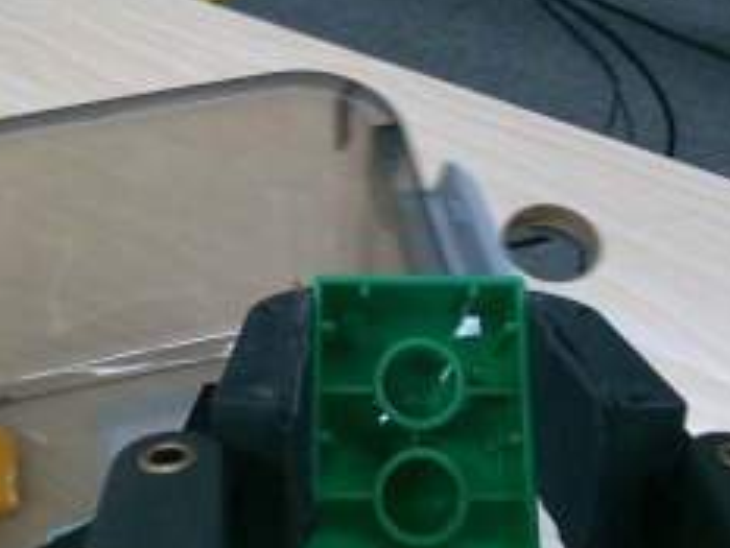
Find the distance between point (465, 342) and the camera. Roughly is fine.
Approximately 96 mm.
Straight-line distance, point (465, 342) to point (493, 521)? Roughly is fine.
Approximately 24 mm.
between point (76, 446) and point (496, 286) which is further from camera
Point (76, 446).
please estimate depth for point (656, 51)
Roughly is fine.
Approximately 1382 mm.
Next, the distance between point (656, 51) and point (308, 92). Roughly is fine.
Approximately 1360 mm.
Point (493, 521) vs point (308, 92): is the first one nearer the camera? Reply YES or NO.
YES.
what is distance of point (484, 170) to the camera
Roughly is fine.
Approximately 377 mm.
